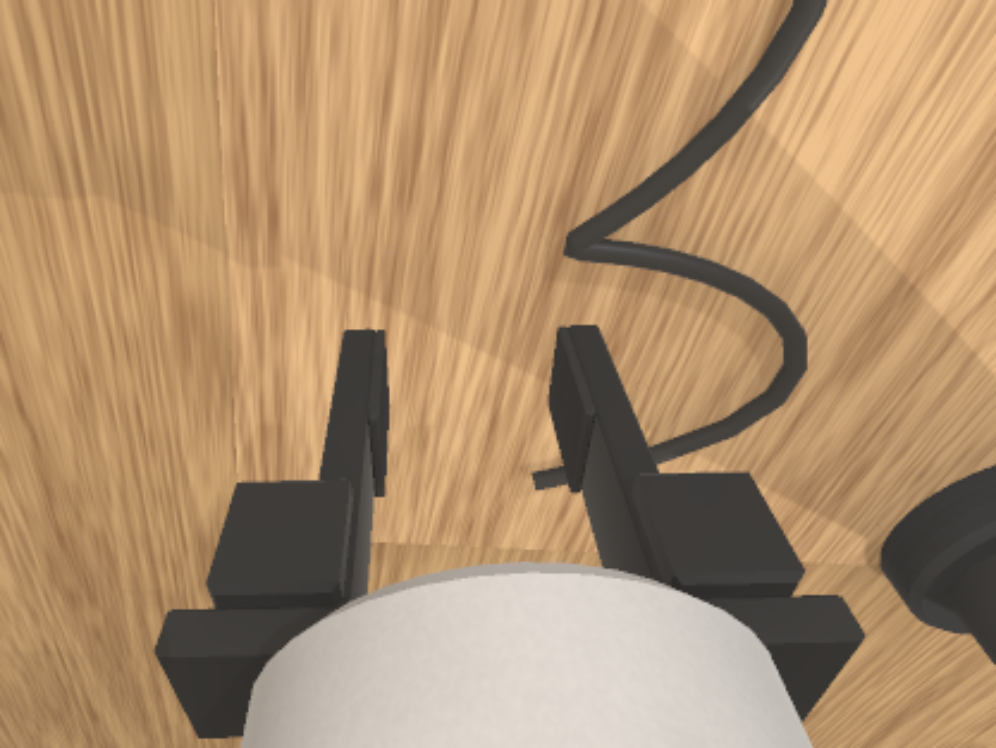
> Given the gripper's current pointing direction, how far ahead of the fingertips is the point at (958, 44)?
A: 2.9 inches
B: 1.5 inches
B
> The point at (509, 261) sits on which side of the fingers, left or right?
A: right
B: left
A
> Compute the distance along the gripper's forward axis from the finger tips to the point at (509, 261).
A: 4.2 inches
B: 2.4 inches
C: 1.4 inches
C
> If I wanted my jaws lined up with the point at (958, 44), how far would I slide sideways?
A: 4.3 inches right
B: 4.3 inches left
A
